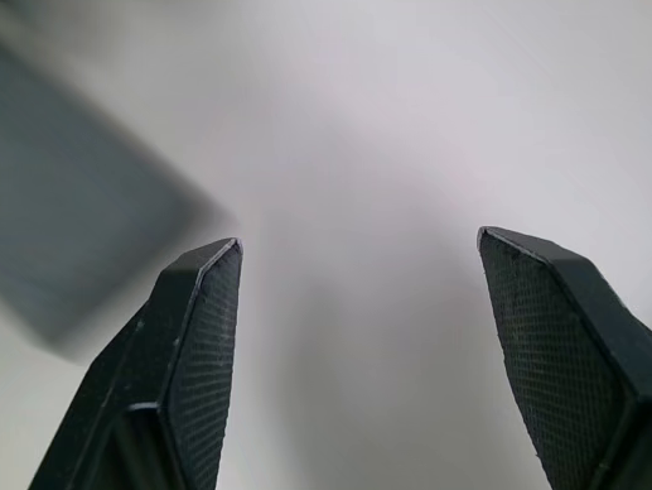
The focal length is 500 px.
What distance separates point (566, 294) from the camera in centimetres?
7.0

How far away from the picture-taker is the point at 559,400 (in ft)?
0.235

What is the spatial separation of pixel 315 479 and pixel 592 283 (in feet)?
0.242

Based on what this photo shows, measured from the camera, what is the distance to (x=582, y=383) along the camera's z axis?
66 millimetres

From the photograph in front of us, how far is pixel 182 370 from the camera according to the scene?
0.064m

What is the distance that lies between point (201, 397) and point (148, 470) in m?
0.012

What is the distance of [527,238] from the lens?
0.090m

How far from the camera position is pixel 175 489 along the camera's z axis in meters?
0.066

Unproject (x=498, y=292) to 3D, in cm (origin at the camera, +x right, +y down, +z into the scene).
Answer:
(3.2, 0.9, 9.5)

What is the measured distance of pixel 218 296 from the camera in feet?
0.266

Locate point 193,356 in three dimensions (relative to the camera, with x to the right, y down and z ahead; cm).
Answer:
(-1.8, 1.5, 6.8)

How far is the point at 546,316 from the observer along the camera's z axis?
0.074m

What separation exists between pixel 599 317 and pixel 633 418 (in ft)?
0.042

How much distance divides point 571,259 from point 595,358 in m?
0.018

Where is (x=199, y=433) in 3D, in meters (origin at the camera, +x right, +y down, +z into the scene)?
(-0.018, 0.026, 0.070)

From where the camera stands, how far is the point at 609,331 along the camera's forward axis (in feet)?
0.211

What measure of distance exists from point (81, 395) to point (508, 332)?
6.9 centimetres
